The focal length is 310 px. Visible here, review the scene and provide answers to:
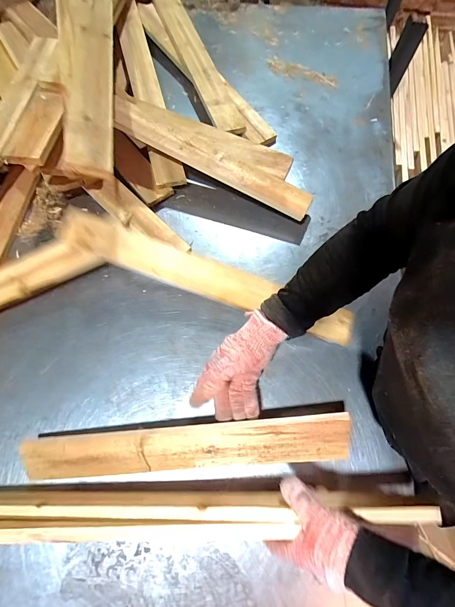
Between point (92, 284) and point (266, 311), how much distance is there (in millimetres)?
340

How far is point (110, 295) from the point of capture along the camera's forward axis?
0.557 m

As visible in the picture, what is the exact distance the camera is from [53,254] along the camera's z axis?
514 millimetres

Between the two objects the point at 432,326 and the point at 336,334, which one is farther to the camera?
the point at 336,334

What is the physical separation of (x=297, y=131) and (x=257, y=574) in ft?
2.616

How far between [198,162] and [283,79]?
370 millimetres

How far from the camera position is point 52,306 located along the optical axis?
1.809 ft

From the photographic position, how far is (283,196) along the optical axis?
22.05 inches

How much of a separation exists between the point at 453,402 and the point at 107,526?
1.250 ft

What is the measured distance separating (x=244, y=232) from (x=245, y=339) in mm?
257

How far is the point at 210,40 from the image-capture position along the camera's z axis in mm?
782

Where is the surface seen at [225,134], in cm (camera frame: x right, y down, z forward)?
(-0.4, -33.4, 60.6)

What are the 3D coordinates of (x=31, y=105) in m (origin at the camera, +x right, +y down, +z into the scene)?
(-0.321, -0.323, 0.502)

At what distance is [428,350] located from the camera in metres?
0.197

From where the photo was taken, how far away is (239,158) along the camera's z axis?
1.885 feet

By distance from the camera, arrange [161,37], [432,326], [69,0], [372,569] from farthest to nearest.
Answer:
[161,37] → [69,0] → [372,569] → [432,326]

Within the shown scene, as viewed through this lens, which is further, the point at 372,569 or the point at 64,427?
the point at 64,427

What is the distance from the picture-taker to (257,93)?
27.88 inches

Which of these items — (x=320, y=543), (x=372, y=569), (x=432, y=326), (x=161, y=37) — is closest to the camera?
(x=432, y=326)

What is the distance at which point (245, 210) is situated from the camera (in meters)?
0.612

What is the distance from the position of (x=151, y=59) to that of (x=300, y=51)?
359mm

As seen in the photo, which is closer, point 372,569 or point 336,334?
point 372,569

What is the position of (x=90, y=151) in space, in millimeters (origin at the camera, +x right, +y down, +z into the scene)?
(-189, -208, 421)
